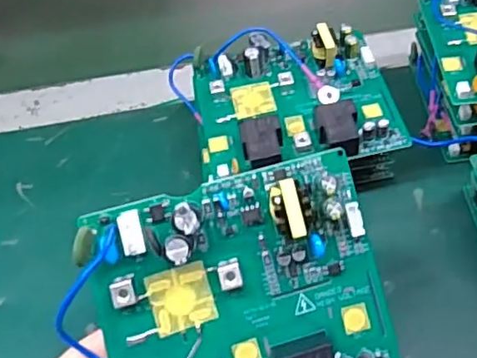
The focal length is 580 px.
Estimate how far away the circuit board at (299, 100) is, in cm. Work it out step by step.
Endpoints: (192, 103), (396, 104)
Real span ≈ 13.9 cm
Span in pixels = sqrt((396 - 192)^2 + (104 - 103)^2) = 204 px
Depth = focal length * real span / span in pixels = 580 * 13.9 / 204 = 39.5 cm
